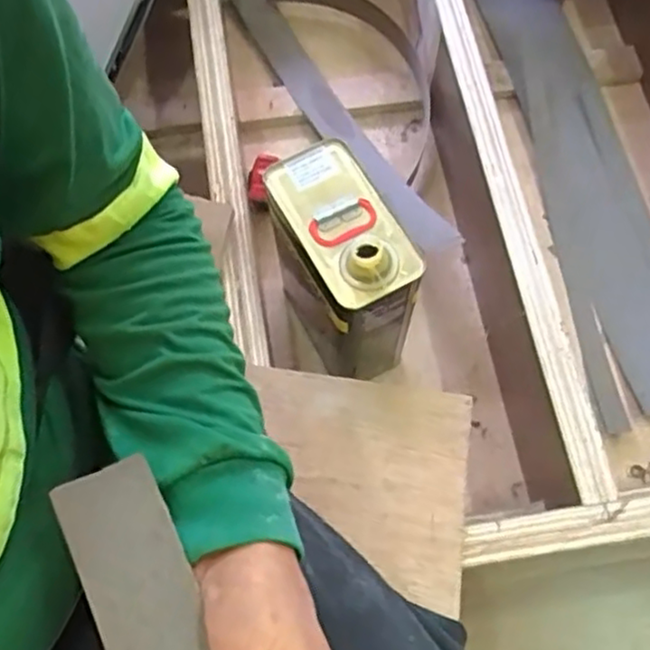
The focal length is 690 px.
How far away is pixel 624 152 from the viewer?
0.920 meters

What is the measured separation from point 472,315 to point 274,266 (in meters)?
0.252

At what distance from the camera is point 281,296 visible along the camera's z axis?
858 mm

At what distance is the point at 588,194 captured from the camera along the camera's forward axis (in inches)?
39.78

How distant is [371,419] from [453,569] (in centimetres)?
14.6

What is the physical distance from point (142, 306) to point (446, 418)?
333 millimetres

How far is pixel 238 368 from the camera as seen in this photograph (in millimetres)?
395

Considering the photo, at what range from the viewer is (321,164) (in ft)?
2.140

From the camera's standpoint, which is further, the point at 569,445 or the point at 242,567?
the point at 569,445

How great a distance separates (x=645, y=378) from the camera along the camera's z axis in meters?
0.927

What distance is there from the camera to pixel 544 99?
3.317ft

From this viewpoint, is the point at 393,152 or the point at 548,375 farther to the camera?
the point at 393,152

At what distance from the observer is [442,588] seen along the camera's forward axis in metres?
0.573

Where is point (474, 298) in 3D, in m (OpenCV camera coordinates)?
(0.184, -0.032, 0.848)

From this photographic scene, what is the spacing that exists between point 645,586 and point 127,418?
0.804 meters

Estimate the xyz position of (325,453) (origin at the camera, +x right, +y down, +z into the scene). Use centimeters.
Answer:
(0.1, 11.6, 62.0)

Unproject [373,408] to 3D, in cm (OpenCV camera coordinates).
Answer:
(4.5, 7.7, 63.4)

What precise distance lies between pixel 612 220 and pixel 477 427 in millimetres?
408

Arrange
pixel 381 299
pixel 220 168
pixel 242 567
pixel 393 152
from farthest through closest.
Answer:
pixel 393 152 > pixel 220 168 > pixel 381 299 > pixel 242 567

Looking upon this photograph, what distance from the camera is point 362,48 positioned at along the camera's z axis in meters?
0.996

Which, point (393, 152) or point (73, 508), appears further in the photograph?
point (393, 152)

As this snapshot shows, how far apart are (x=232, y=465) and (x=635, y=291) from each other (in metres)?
0.779

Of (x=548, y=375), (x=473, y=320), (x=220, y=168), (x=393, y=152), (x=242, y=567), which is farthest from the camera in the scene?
(x=393, y=152)
